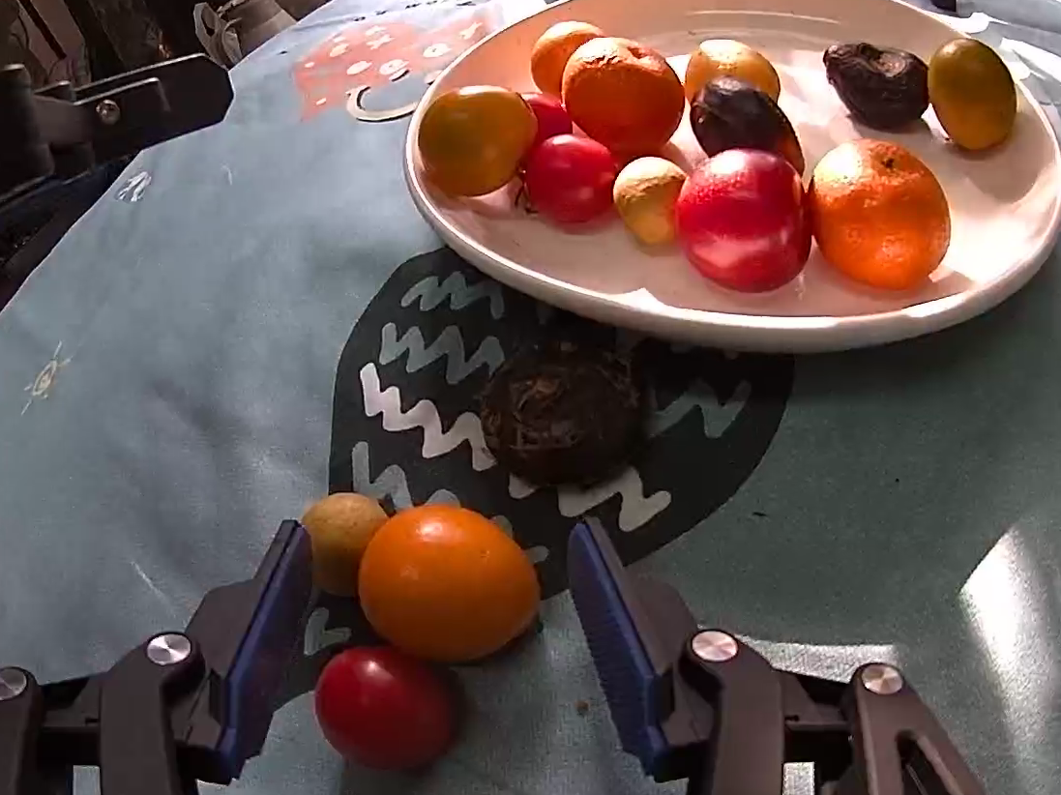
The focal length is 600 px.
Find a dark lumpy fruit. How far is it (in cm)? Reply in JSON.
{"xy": [565, 420], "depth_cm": 13.8}
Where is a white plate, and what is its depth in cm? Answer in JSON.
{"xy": [647, 318], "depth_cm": 12.6}
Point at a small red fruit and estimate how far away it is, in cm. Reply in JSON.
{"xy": [386, 705], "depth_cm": 10.7}
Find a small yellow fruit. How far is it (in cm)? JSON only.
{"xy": [342, 541], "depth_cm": 13.7}
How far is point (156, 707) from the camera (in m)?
0.06
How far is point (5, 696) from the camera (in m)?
0.06
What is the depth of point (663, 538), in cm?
13.2
